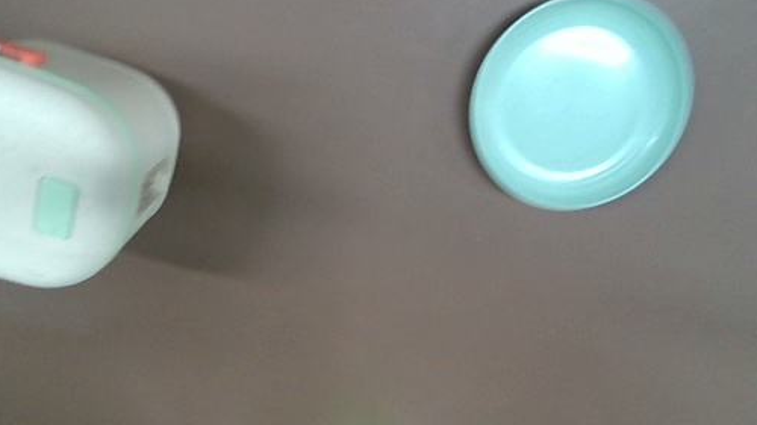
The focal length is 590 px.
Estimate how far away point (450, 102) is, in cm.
56.2
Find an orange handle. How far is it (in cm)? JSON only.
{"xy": [11, 50], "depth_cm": 41.6}
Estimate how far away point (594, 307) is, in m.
0.637
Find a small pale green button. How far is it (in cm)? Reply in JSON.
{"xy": [58, 194], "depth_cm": 41.1}
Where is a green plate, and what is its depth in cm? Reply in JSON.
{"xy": [583, 91], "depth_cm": 54.6}
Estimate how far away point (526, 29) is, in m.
0.520
